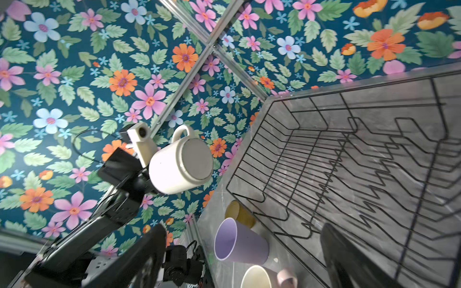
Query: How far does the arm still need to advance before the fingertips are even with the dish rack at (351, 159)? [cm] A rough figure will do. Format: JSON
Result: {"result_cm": 27}
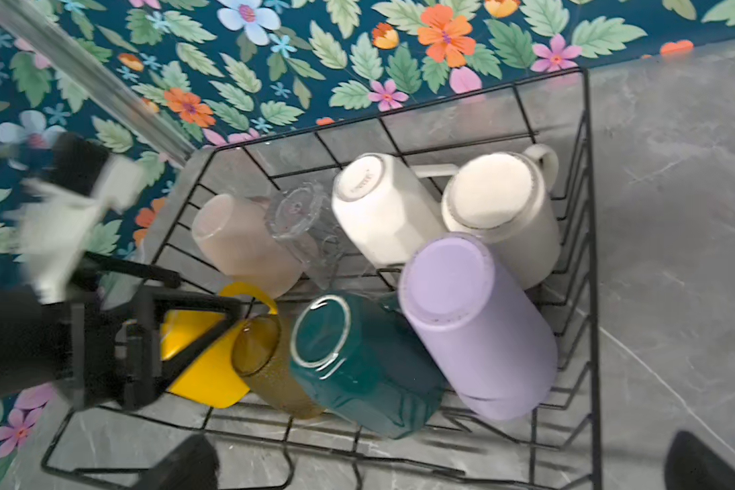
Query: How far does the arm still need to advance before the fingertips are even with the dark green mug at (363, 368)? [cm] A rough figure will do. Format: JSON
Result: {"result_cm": 16}
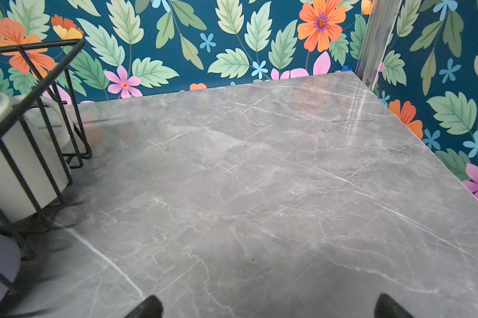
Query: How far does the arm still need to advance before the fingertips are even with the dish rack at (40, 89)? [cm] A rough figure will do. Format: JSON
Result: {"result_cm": 11}
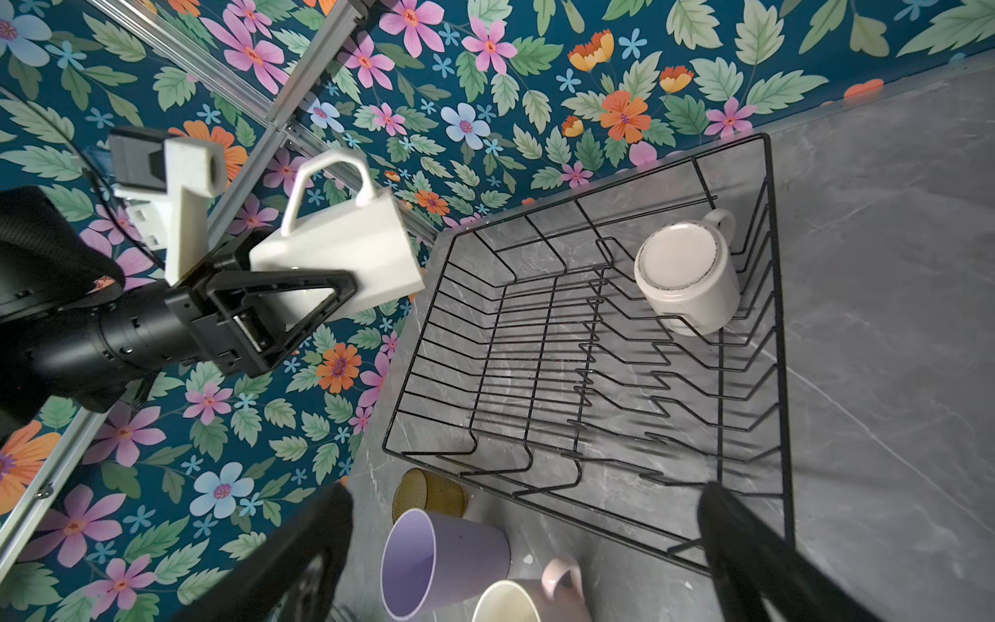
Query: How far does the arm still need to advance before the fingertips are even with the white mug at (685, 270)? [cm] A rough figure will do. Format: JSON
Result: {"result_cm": 23}
